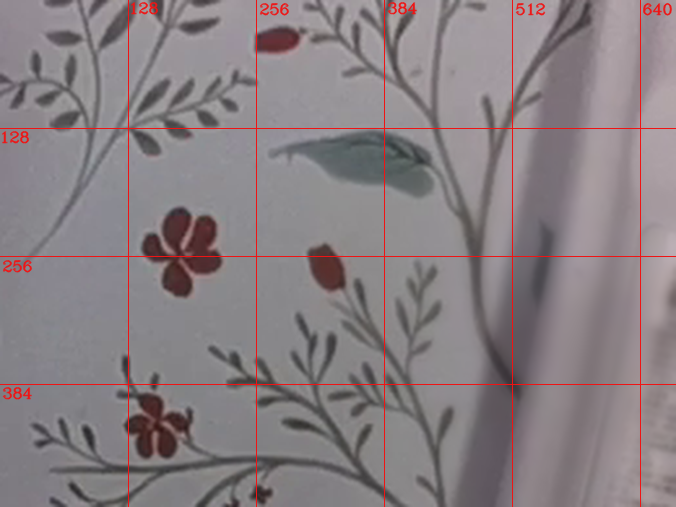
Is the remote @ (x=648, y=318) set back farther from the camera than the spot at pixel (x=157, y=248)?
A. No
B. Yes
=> A.
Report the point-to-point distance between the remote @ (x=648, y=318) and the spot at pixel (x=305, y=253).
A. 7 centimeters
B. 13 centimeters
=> A.
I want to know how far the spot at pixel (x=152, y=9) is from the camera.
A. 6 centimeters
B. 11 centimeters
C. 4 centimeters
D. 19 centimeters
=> D.
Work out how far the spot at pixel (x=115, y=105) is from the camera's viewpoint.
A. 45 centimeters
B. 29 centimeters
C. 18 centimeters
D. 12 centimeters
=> C.
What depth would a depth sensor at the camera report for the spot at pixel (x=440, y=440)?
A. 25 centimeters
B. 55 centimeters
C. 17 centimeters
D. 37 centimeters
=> C.
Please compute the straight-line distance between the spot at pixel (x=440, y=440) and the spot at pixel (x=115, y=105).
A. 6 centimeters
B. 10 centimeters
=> B.
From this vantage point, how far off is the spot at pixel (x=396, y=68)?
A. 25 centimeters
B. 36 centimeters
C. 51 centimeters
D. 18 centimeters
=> D.
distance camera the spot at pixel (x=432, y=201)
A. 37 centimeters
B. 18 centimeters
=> B.
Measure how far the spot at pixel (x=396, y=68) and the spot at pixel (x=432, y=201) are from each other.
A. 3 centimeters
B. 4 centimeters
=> A.
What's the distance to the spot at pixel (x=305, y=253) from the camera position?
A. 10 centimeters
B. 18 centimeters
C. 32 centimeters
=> B.
